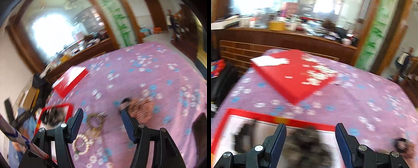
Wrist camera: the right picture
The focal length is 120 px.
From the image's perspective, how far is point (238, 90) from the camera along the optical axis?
0.930 ft

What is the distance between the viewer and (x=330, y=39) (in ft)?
2.235

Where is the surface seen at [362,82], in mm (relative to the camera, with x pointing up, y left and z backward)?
(9, -234, -523)

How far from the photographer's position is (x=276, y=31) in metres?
0.626

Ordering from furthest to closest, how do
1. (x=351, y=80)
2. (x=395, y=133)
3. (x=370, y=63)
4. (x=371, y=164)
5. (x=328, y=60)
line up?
1. (x=370, y=63)
2. (x=328, y=60)
3. (x=351, y=80)
4. (x=395, y=133)
5. (x=371, y=164)

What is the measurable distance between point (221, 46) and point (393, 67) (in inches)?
194.75

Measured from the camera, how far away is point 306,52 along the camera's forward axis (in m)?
0.719

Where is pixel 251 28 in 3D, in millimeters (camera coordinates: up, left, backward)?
(373, 402, -607)

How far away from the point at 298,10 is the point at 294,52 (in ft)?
1.562

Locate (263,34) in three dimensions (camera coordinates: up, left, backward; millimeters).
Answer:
(328, 319, -635)

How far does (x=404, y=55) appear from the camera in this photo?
208.0 cm

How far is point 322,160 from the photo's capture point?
0.150 meters

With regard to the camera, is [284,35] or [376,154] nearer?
[376,154]

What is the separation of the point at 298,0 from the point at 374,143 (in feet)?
3.074

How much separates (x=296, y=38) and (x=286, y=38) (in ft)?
0.210

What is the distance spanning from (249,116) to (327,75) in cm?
29.0

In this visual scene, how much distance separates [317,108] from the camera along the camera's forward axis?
0.317m

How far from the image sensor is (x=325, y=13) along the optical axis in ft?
2.368

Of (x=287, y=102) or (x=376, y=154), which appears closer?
(x=376, y=154)

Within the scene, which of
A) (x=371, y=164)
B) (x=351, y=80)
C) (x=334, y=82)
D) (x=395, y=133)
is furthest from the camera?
(x=351, y=80)

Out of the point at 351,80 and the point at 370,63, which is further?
the point at 370,63

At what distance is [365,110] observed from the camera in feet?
1.192

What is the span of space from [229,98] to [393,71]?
4578 millimetres
